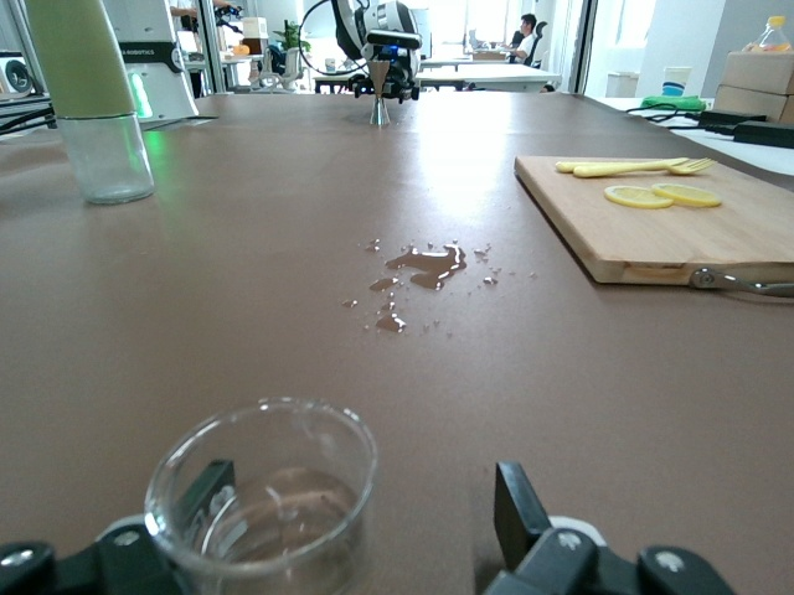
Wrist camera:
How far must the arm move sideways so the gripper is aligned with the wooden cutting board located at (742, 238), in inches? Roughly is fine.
10 inches to the right.
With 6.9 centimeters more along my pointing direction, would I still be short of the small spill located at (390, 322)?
Yes.
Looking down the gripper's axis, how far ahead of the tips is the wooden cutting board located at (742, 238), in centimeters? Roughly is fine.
19 centimeters.
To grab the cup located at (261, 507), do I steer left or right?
Left.
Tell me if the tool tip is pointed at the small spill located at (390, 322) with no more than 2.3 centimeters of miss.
No.
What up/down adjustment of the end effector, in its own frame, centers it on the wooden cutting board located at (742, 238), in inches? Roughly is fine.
3 inches up.
